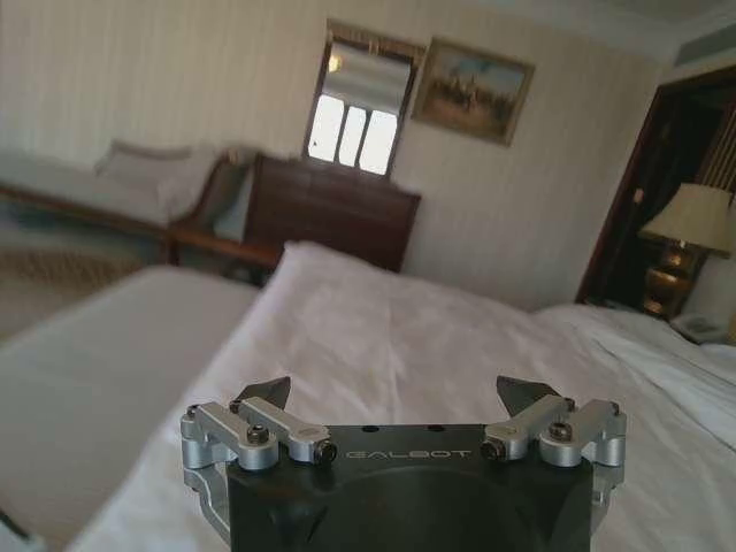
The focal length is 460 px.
Query: Work out how far the spot at pixel column 630, row 528 is from the camera's viewpoint. Give it in centimetres. No need to be exact. Digits only.
Result: 63
Query: From where this photo was taken, how far away is the spot at pixel column 666, row 465? Give it in centimetres. No need to be exact. Digits only.
Result: 82
Query: Which is the far one, the spot at pixel column 89, row 221 or the spot at pixel column 489, row 386?
Result: spot at pixel column 89, row 221
Query: how about the spot at pixel column 340, row 306, is it farther than 280 cm from the camera
Yes or no?
Result: No
